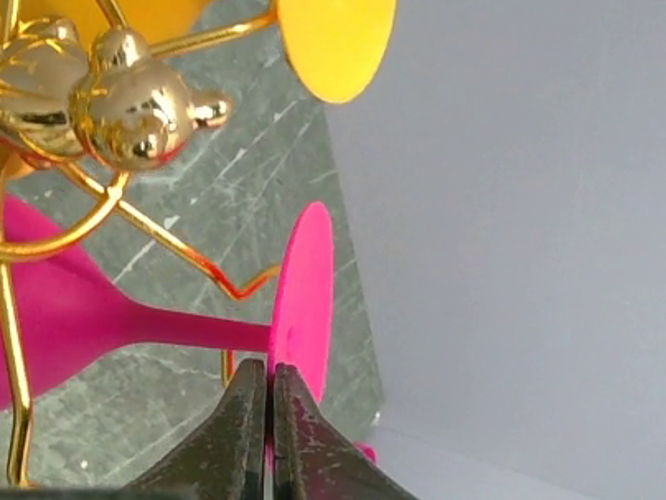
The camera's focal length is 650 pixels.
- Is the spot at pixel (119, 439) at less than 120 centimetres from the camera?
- Yes
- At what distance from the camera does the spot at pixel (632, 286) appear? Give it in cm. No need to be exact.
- 74 centimetres
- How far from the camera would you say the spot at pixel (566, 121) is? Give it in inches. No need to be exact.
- 26 inches
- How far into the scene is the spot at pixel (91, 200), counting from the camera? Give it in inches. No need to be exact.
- 20 inches
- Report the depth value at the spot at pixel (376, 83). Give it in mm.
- 742 millimetres
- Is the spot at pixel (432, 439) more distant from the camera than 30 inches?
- Yes
